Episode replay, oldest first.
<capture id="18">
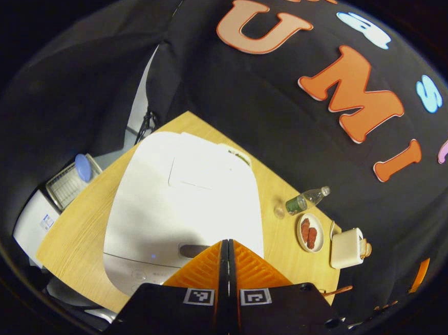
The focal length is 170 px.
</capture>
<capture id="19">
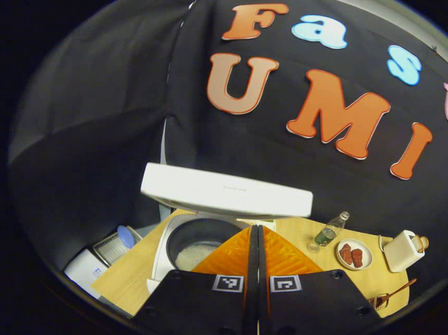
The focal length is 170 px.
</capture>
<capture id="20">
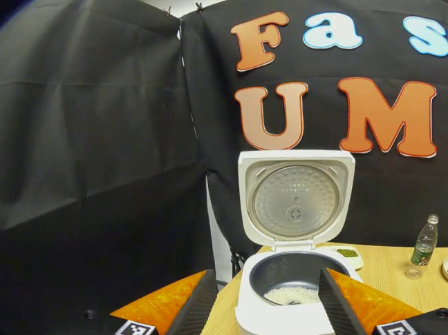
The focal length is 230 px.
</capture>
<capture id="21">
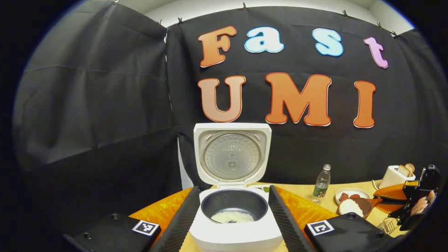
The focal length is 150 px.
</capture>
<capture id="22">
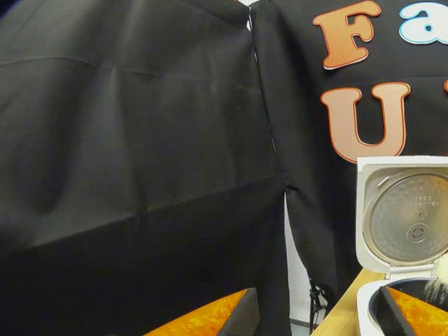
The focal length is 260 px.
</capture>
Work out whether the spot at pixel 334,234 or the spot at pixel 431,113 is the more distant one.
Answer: The spot at pixel 334,234
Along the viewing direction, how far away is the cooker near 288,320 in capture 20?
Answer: 22.7cm
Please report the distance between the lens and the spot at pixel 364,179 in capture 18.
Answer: 53.2cm
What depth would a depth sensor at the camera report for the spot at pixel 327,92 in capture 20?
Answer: 71.9cm
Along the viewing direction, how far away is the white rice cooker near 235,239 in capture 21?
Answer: 23.1cm
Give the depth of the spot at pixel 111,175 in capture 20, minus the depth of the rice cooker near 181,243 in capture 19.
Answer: 27.4cm
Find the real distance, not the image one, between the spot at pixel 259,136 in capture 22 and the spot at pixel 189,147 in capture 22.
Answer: 36.1cm
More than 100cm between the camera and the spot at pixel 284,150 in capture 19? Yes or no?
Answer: No
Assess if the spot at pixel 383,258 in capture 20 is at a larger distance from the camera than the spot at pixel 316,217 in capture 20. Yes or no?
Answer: Yes
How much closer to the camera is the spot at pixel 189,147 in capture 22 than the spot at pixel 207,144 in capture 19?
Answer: 15.3cm
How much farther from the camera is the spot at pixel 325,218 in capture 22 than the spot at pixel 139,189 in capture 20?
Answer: 23.5cm
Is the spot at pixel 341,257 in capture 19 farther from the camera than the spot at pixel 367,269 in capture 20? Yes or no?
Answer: No
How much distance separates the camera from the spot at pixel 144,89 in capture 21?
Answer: 81.5cm
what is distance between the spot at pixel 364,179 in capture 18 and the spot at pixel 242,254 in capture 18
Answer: 74.6cm
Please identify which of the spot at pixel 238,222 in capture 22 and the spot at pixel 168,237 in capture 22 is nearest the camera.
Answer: The spot at pixel 168,237 in capture 22
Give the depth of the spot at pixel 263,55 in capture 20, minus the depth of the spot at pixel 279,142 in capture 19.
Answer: 19.1cm
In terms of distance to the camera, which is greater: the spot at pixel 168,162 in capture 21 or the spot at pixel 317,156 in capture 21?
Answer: The spot at pixel 168,162 in capture 21
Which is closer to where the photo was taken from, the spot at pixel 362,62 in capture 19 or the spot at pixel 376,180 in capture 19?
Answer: The spot at pixel 362,62 in capture 19
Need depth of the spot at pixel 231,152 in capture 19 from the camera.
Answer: 82.1cm
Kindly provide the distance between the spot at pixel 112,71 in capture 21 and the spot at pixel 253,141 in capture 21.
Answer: 81.1cm
